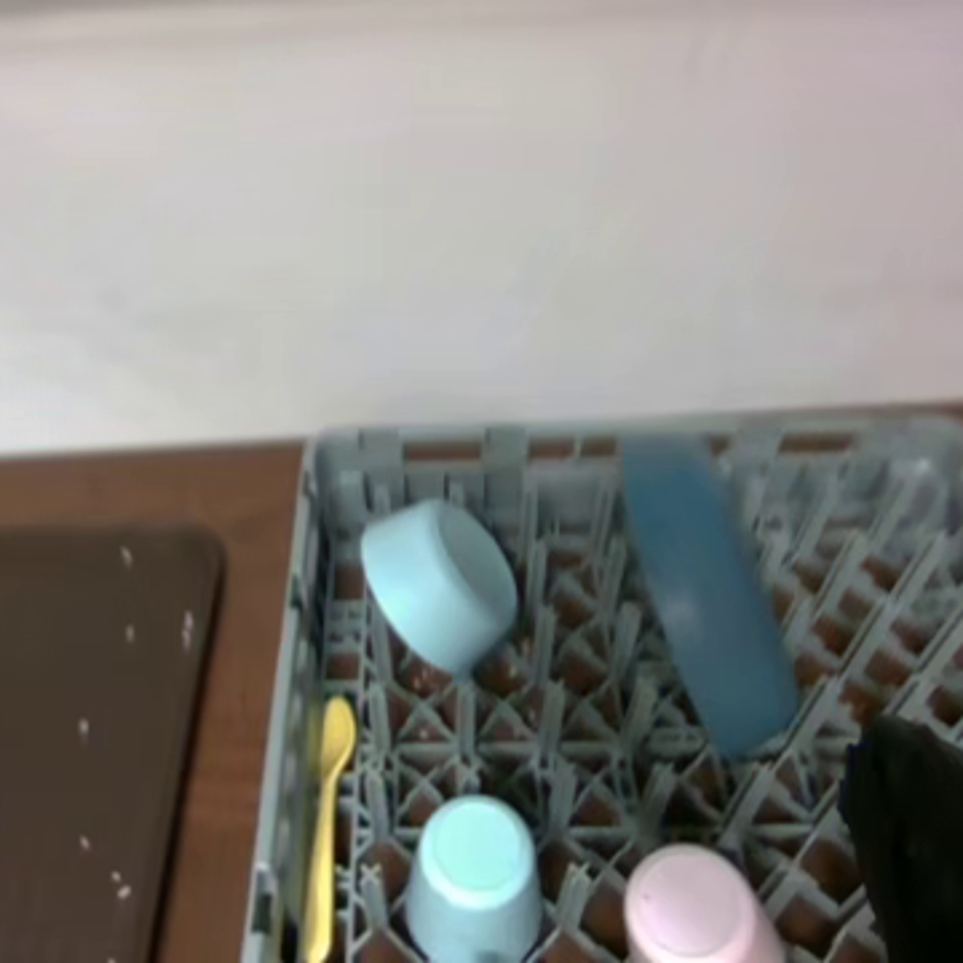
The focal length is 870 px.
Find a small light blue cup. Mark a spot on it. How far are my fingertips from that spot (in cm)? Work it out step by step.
Where the fingertips would meet: pixel (399, 795), depth: about 9.5 cm
Small light blue cup: pixel (472, 905), depth: about 41.3 cm
Ahead = object depth - fingertip depth = 41.3 - 9.5 = 31.8 cm
Right of the fingertips: about 3.4 cm
Down from the fingertips: about 17.0 cm
Straight-line distance = sqrt(ahead^2 + right^2 + down^2) = sqrt(31.8^2 + 3.4^2 + 17.0^2) = 36.2 cm
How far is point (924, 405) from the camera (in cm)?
78.8
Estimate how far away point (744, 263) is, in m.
0.676
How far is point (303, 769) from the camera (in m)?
0.531
